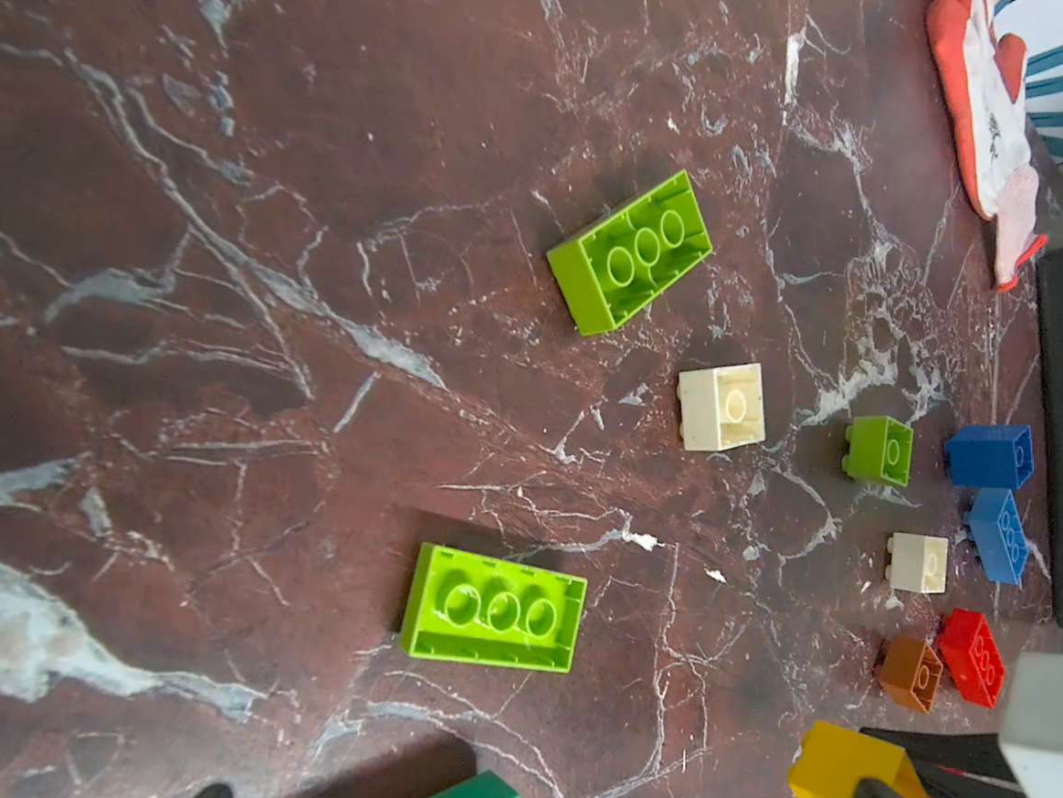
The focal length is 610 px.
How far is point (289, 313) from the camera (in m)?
0.176
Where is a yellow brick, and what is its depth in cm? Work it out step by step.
Pixel: (838, 763)
Endpoints: (790, 786), (908, 758)
Span in pixels = √((908 − 790)² + (786 − 758)²) = 121 px
Actual span ≈ 4.5 cm
Depth = focal length × actual span ÷ span in pixels = 610 × 4.5 ÷ 121 = 22.7 cm
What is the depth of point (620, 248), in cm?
22.1
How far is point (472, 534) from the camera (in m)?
0.212
